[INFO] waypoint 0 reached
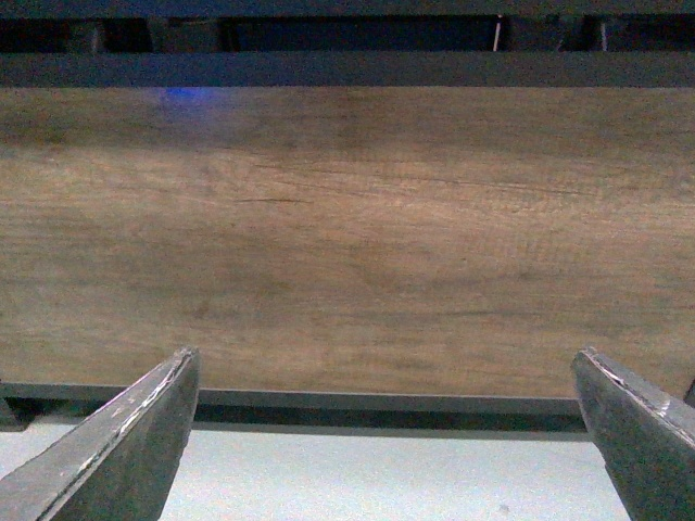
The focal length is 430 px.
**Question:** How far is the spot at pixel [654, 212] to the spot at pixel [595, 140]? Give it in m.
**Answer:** approximately 0.11 m

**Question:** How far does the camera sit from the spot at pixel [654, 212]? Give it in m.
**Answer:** approximately 0.44 m

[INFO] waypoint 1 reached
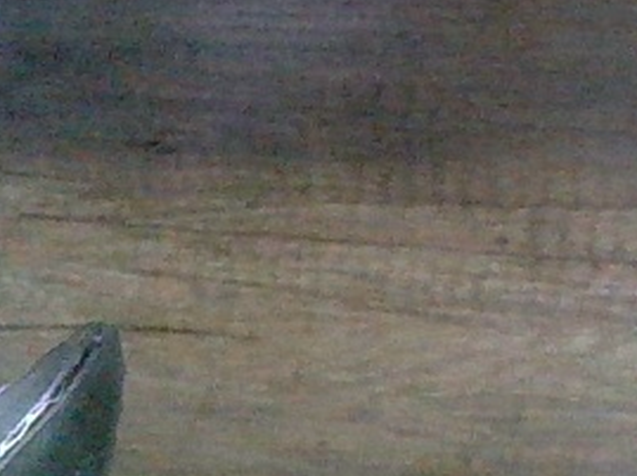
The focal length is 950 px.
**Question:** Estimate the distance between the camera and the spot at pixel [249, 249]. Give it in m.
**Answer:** approximately 0.28 m

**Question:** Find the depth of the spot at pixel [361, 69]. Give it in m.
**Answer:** approximately 0.25 m

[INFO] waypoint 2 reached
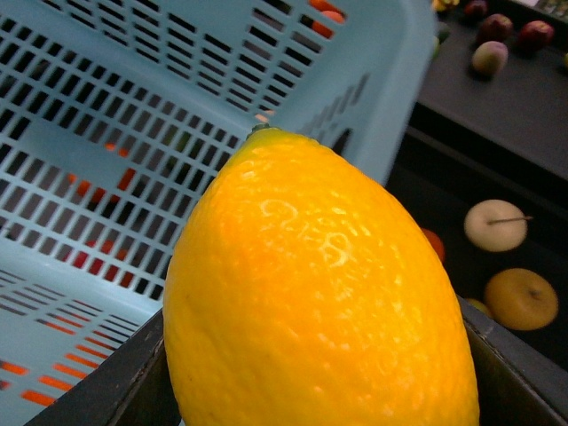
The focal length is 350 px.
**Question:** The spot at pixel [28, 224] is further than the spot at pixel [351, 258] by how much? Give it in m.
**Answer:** approximately 0.23 m

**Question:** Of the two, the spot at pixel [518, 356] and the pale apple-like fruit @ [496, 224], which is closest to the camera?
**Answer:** the spot at pixel [518, 356]

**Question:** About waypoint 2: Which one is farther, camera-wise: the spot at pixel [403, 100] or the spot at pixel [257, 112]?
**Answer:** the spot at pixel [257, 112]

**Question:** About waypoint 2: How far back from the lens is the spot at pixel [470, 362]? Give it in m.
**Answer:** approximately 0.07 m

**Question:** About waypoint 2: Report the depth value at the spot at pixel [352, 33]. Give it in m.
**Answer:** approximately 0.22 m

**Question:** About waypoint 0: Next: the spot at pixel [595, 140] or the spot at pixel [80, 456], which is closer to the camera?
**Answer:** the spot at pixel [80, 456]

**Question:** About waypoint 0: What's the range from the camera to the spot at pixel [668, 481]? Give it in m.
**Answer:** approximately 0.07 m

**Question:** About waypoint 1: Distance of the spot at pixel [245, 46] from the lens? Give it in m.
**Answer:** approximately 0.25 m

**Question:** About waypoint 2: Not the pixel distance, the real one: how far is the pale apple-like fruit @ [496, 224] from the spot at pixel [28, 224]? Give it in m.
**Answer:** approximately 0.59 m

